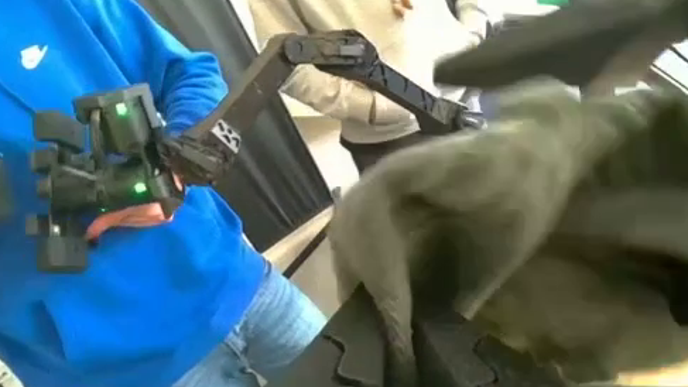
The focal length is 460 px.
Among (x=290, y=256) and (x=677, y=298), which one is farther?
(x=290, y=256)

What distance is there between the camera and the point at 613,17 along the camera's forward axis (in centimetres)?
12.0

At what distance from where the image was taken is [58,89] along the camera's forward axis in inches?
24.35

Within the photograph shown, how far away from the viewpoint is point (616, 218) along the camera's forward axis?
10.7 cm

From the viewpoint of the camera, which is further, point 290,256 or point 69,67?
point 290,256

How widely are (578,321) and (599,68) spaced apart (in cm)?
7.6

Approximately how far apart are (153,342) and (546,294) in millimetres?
682

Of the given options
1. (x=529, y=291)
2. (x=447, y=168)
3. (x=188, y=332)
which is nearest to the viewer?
(x=447, y=168)

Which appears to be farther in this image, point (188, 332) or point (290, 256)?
point (290, 256)

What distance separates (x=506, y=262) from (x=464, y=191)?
2.0 cm

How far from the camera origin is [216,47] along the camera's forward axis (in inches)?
81.94

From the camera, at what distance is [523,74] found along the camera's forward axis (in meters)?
0.133

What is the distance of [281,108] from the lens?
7.862 ft

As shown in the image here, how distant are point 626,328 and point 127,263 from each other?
0.660 meters

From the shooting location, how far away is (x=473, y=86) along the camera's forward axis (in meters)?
0.134

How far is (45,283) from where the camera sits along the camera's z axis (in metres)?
0.615

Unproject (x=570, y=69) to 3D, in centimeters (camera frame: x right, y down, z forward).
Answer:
(6.7, -3.7, 13.6)

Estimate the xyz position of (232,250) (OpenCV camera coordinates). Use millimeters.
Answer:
(-184, 95, 753)

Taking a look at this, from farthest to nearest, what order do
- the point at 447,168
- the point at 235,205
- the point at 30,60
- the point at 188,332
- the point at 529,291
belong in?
1. the point at 235,205
2. the point at 188,332
3. the point at 30,60
4. the point at 529,291
5. the point at 447,168

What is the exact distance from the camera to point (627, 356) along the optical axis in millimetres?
132

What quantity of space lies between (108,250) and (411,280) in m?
0.644

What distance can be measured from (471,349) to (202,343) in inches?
28.92

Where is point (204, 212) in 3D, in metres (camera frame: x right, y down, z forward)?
(-0.217, 0.030, 0.713)
